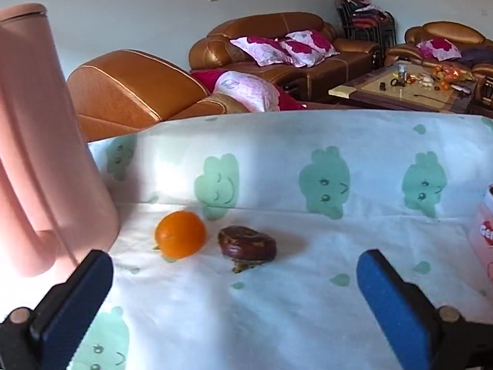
Estimate how far the pink jug at <12, 137> lies from the loose orange at <181, 233> in the physical scene. Give it in centimeters. A rough figure will do. Number only. -> 14
Estimate how far the cloud-print cloth at <291, 320> lies from the dark brown fruit at <248, 243> in the physical scene. Give it in centimeters. A rough figure will do. Number only. -> 6
What's the grasp width for the dark brown fruit at <248, 243> (centimeters)? A rough figure will do. Number only. -> 4
which is deeper the loose orange at <181, 233> or the cloud-print cloth at <291, 320> -> loose orange
